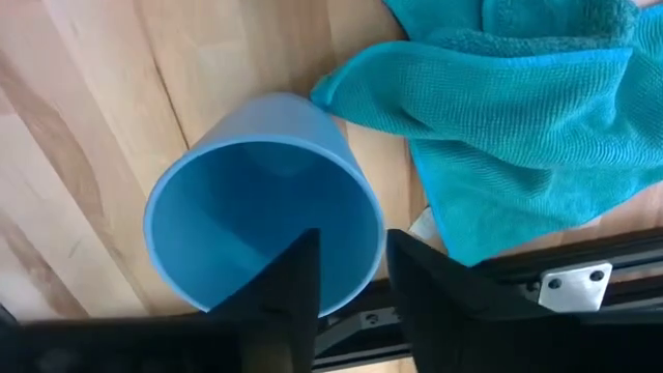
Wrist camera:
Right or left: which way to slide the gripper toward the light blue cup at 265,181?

Left

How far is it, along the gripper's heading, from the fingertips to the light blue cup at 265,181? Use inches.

3.7 inches

